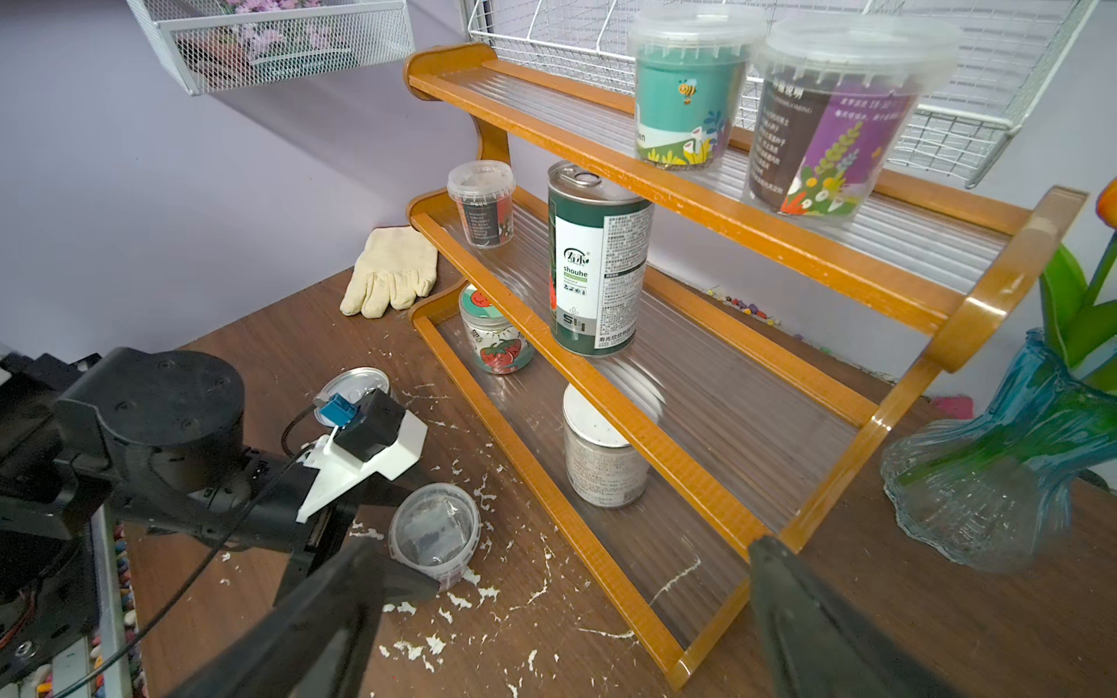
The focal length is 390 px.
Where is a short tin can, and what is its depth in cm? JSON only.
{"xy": [599, 216], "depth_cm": 23.6}
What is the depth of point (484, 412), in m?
0.45
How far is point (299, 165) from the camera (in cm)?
62.7
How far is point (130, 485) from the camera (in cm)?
20.6
